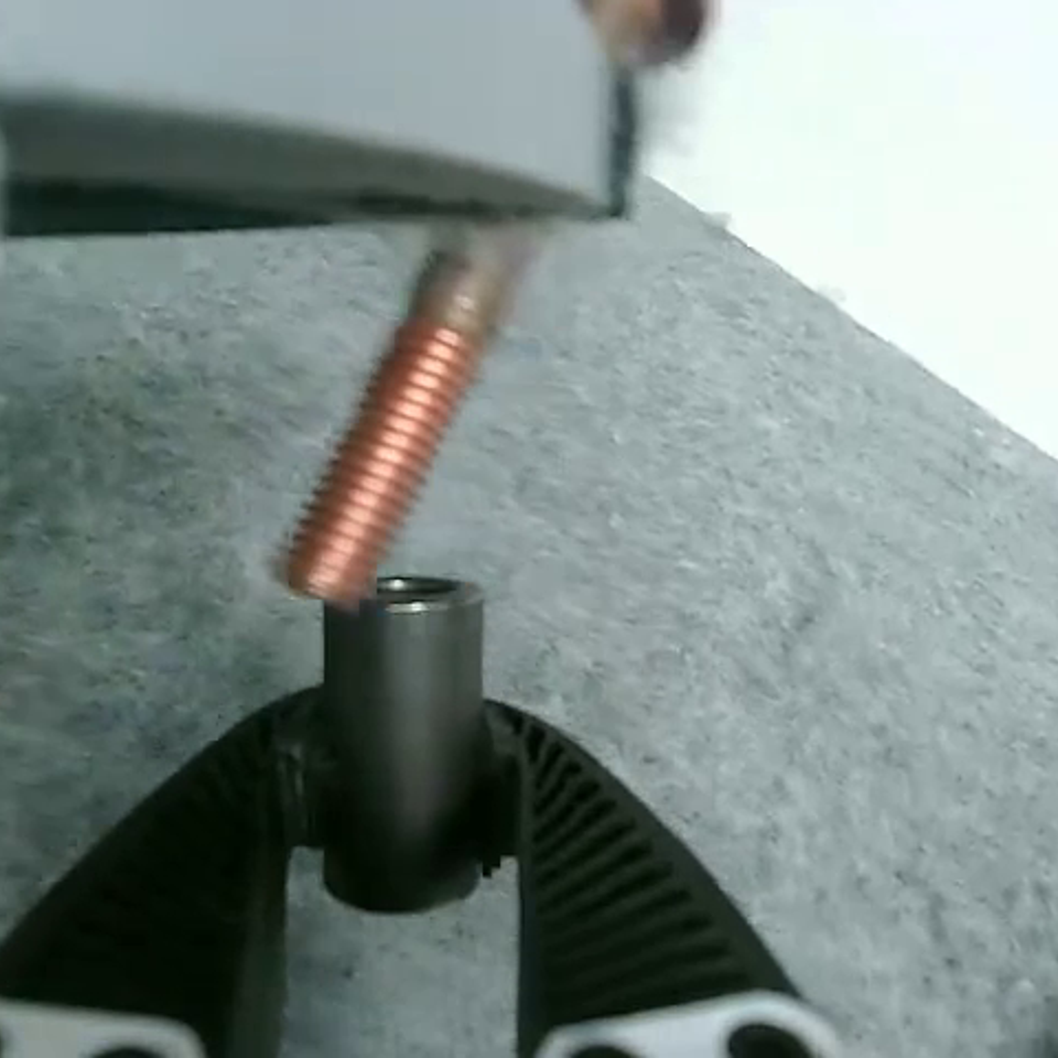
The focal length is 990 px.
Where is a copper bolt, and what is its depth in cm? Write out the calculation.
Location: (364, 497)
Opposite edges: (316, 595), (493, 230)
Apparent size = √((493 − 316)² + (595 − 230)²) = 406 px
Actual size ≈ 3.8 cm
Depth = focal length × actual size / apparent size = 990 × 3.8 / 406 = 9.3 cm
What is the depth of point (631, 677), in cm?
25.0
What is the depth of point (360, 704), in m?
0.111
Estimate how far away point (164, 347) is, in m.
0.280
